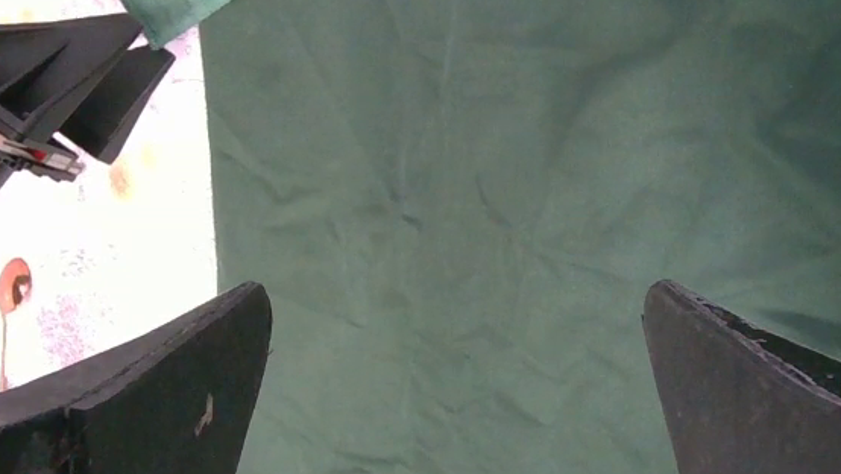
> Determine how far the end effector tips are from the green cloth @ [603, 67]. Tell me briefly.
The fingertips are 16.2cm from the green cloth.
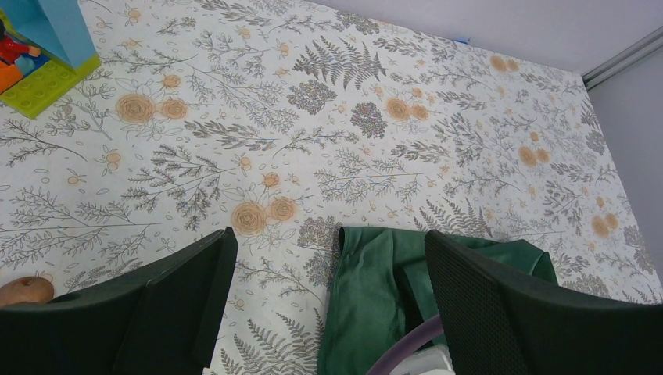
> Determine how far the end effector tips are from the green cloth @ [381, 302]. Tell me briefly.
The fingertips are 28.0cm from the green cloth.
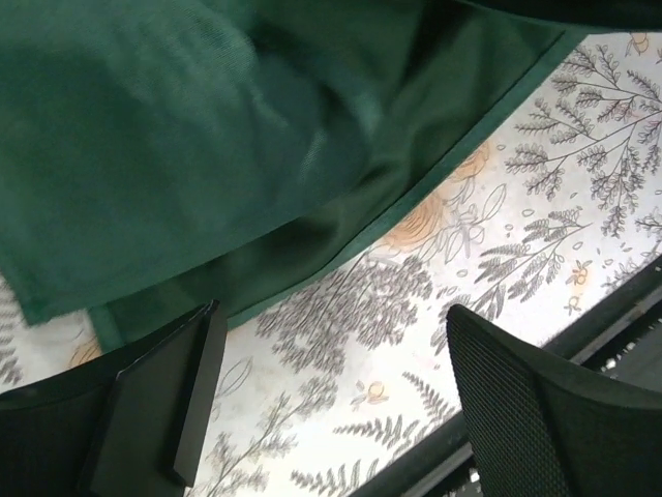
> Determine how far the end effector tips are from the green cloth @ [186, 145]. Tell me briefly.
The fingertips are 9.4cm from the green cloth.
